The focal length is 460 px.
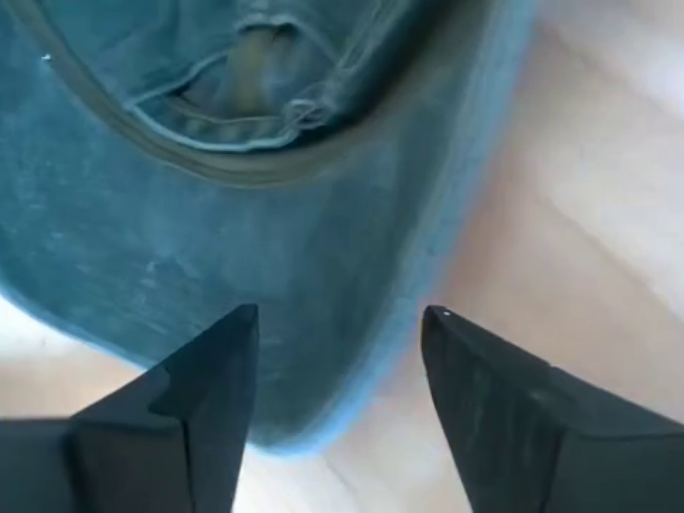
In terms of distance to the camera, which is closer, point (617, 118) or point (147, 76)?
point (617, 118)

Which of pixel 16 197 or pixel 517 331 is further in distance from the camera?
pixel 16 197

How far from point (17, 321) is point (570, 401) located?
237 mm

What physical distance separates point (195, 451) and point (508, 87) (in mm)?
114

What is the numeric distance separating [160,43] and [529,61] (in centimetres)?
11.1

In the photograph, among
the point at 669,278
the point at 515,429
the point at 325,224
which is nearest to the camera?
the point at 515,429

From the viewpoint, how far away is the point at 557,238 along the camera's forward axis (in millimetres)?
117

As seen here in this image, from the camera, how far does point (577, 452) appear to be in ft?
0.199

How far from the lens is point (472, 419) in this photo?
8.6 centimetres

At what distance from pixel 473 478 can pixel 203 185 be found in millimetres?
109

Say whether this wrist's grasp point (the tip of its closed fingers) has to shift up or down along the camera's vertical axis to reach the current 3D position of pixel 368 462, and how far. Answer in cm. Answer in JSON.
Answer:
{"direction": "down", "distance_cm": 4.0}

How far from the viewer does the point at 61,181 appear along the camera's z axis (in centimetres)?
14.4

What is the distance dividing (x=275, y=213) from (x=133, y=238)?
51mm

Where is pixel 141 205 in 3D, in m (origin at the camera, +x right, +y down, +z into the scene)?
(-0.066, -0.017, 0.147)

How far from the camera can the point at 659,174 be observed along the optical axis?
0.110m

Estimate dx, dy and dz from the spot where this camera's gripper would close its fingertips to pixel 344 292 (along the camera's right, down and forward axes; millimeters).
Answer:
(0, -8, 19)

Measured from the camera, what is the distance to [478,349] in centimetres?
8.4

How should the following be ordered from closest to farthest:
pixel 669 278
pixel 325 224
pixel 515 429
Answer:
pixel 515 429
pixel 669 278
pixel 325 224

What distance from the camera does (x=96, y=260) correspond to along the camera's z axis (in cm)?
14.9

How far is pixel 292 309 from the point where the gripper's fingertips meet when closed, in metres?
0.029

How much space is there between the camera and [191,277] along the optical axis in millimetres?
145

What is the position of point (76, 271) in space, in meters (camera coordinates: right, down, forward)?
(-0.091, 0.005, 0.149)

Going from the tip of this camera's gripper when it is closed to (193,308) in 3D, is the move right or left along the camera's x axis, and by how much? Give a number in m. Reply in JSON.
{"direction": "left", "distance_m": 0.049}

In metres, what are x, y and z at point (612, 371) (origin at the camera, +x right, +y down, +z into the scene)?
(0.061, 0.026, 0.110)

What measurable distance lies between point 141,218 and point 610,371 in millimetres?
138

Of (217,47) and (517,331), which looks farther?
(217,47)

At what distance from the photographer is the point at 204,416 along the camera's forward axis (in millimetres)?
60
